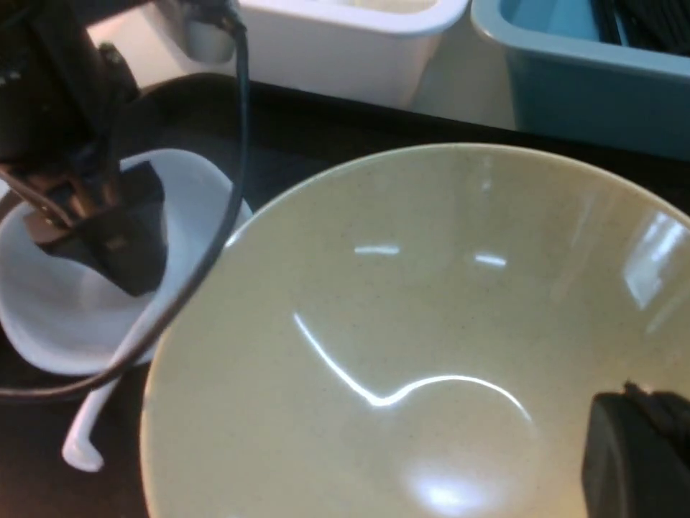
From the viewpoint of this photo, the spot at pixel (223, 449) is 9.6 inches away.
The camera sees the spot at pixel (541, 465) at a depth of 10.8 inches.
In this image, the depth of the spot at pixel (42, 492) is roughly 11.7 inches.
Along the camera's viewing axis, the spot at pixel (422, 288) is 12.0 inches out.
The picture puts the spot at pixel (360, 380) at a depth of 11.7 inches.
